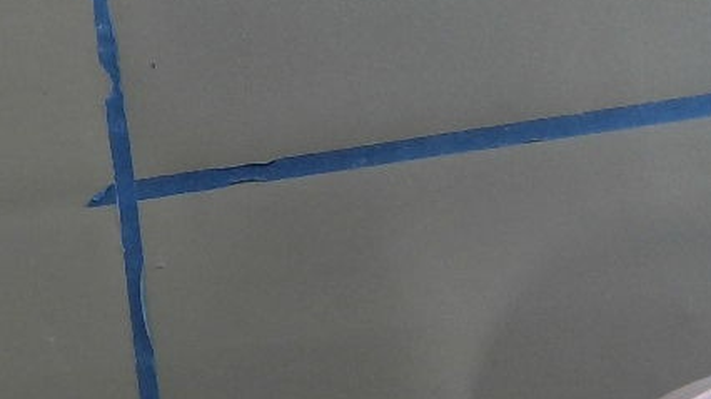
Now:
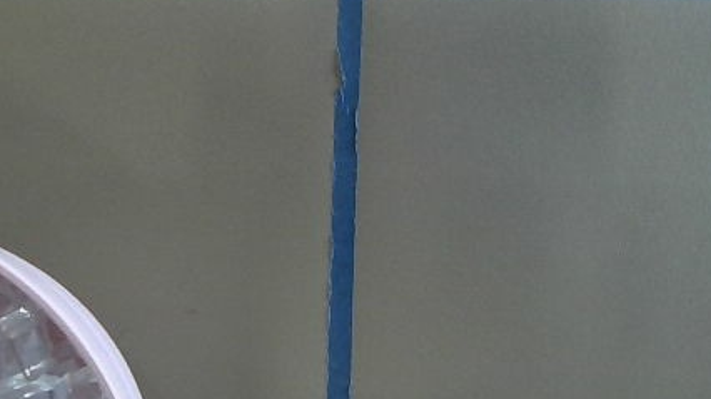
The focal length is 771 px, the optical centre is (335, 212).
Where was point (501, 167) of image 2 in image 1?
out of view
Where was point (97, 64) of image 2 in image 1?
out of view
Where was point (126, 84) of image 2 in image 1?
out of view
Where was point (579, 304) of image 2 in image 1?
out of view
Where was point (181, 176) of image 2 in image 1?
out of view
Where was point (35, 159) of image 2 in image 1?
out of view
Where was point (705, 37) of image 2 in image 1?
out of view
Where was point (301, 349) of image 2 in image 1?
out of view
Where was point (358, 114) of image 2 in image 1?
out of view
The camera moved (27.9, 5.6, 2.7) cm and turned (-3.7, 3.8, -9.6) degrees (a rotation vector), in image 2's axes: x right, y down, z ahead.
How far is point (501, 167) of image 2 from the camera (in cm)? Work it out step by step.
In image 1: out of view, so can't triangulate
Depth by eye ≈ 31.9 cm
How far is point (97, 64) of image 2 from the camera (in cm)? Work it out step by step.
In image 1: out of view, so can't triangulate
Depth by eye ≈ 32.3 cm
